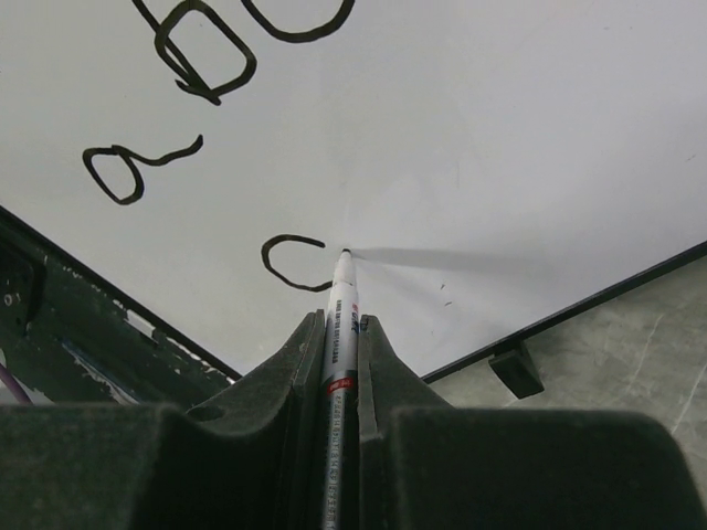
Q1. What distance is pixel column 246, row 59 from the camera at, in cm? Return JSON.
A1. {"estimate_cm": 15.2}

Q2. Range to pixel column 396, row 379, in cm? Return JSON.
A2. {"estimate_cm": 9.2}

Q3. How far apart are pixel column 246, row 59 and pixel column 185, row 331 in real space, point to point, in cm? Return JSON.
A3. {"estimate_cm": 13.1}

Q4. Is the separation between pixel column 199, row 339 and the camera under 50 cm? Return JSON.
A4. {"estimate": true}

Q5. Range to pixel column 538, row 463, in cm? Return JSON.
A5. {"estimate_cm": 3.2}

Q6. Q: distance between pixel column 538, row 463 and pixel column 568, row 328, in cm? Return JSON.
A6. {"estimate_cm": 21.2}

